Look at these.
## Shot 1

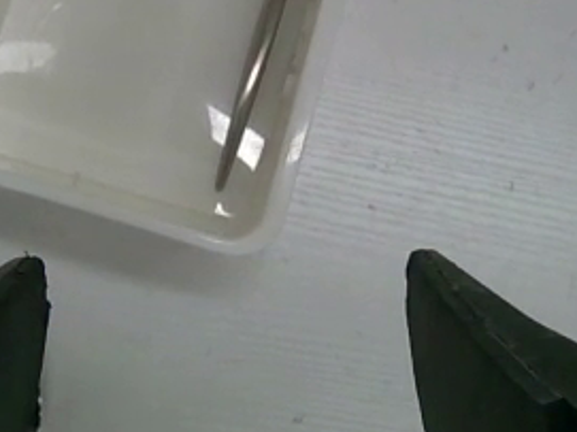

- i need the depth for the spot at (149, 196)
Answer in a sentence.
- Along the camera's viewing axis, the spot at (149, 196) is 34.0 centimeters out.
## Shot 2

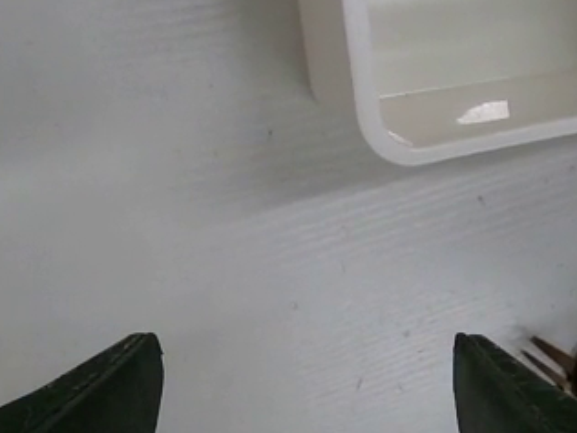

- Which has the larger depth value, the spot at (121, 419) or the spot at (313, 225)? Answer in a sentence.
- Comparing how far the spot at (121, 419) and the spot at (313, 225) are from the camera, the farther is the spot at (313, 225).
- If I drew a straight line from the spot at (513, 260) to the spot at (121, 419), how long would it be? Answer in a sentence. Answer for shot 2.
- A string stretched from the spot at (513, 260) to the spot at (121, 419) would measure 22.0 centimeters.
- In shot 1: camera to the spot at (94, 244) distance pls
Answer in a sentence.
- From the lens, the spot at (94, 244) is about 33.9 centimeters away.
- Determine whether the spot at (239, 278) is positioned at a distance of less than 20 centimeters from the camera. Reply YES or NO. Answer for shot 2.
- NO
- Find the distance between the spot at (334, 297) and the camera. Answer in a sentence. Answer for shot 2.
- The camera's distance to the spot at (334, 297) comes out to 28.9 centimeters.
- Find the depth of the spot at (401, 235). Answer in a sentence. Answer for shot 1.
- The spot at (401, 235) appears at a camera distance of 34.8 centimeters.
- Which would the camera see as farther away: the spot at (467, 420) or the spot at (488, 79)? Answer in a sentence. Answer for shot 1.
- Checking the spot at (467, 420) against the spot at (488, 79), the farther from the camera turns out to be the spot at (488, 79).
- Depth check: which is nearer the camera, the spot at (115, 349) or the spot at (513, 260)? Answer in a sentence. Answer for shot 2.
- Comparing the spot at (115, 349) and the spot at (513, 260), the smaller distance from the camera belongs to the spot at (115, 349).
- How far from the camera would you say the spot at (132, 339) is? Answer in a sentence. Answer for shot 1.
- From the lens, the spot at (132, 339) is about 33.8 centimeters away.
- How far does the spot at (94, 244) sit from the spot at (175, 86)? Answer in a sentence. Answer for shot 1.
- The spot at (94, 244) lies at a distance from the spot at (175, 86) of about 7.2 centimeters.
